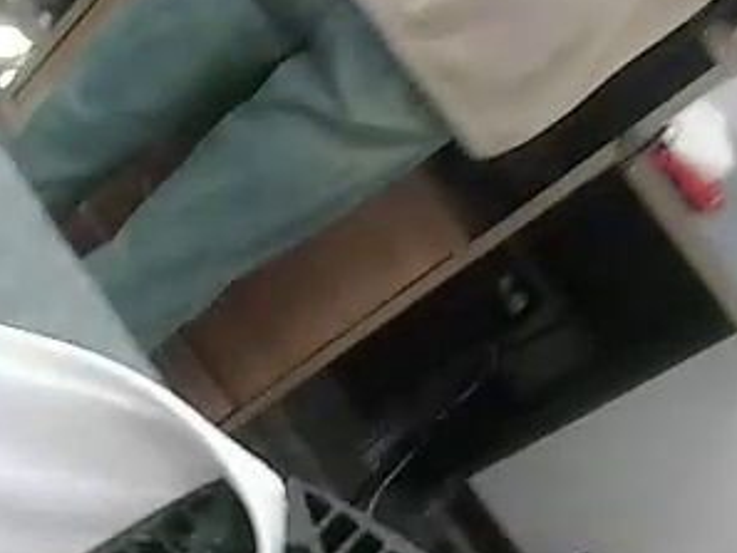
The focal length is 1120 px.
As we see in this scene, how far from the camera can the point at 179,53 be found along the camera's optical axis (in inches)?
41.86

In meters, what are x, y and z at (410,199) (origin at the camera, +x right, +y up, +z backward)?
(0.049, 0.089, -1.315)

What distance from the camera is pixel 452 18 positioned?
94.5 centimetres

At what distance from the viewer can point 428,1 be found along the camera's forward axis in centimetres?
93.7

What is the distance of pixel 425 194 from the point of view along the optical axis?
4.278 feet

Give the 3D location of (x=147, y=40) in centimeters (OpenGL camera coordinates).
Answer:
(-20.9, 22.3, -107.2)

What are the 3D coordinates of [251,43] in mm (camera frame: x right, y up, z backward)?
(-108, 215, -1048)

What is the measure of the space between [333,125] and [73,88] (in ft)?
0.927

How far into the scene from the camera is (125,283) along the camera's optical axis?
1.151m

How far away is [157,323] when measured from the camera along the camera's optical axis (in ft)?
3.866

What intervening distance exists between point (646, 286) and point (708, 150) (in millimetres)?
209

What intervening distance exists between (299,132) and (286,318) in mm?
432

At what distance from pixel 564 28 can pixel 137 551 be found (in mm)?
881

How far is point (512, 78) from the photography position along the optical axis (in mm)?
977

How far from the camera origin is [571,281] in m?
1.638

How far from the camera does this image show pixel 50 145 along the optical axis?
1.143 m
